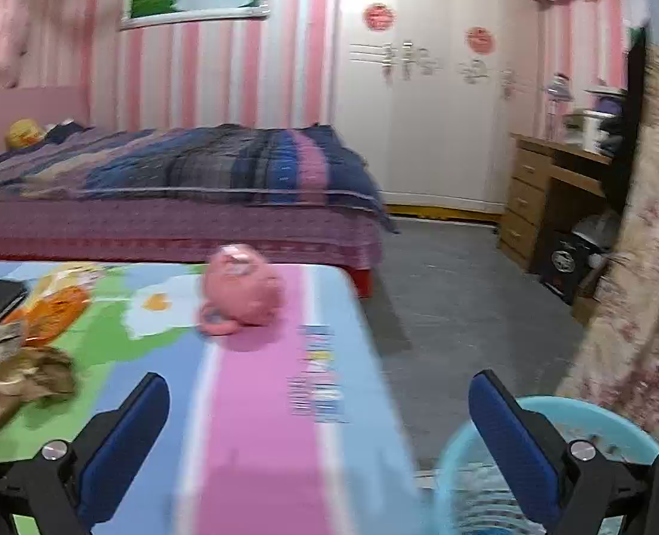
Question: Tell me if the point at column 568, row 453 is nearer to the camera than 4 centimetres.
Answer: No.

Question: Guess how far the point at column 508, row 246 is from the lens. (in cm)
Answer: About 206.6 centimetres.

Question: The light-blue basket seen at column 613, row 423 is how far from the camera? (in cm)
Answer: Depth: 25.1 centimetres.

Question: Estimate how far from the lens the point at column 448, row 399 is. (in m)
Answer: It's 0.990 metres away.

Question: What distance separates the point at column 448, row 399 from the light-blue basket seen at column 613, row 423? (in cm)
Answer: Estimated: 77.9 centimetres.

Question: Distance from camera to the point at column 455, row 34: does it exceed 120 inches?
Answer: No.

